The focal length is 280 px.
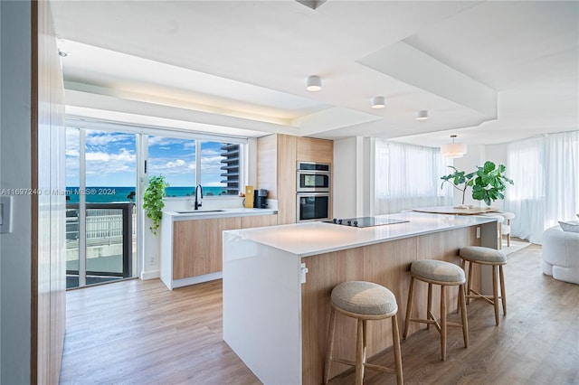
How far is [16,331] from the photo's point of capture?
882 millimetres

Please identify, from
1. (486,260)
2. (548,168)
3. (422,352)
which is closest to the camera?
(422,352)

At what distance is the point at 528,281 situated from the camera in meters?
3.84

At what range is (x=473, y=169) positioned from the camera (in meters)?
7.16

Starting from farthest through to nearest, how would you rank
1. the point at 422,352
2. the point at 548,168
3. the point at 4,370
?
the point at 548,168 > the point at 422,352 > the point at 4,370

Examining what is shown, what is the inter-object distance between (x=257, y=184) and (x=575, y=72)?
4.15m

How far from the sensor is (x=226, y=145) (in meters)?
4.81

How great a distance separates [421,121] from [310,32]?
8.69 feet

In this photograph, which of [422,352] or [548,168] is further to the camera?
[548,168]

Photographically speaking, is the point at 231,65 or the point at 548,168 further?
the point at 548,168

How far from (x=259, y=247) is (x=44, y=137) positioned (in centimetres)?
129

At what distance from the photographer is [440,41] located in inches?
87.0

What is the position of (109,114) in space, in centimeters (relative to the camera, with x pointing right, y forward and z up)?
(-212, 332, 92)

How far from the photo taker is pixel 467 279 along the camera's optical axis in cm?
314

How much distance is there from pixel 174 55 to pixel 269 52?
64cm

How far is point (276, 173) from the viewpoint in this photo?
450 cm

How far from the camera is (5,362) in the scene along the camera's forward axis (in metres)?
0.85

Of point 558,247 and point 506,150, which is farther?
point 506,150

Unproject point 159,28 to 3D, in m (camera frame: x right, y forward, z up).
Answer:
(-0.72, 1.58, 0.91)

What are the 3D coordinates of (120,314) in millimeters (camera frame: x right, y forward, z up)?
(-1700, 2852, -1235)

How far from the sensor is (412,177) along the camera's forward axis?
23.0 feet

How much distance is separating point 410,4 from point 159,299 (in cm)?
354

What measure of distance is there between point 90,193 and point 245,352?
3.01m
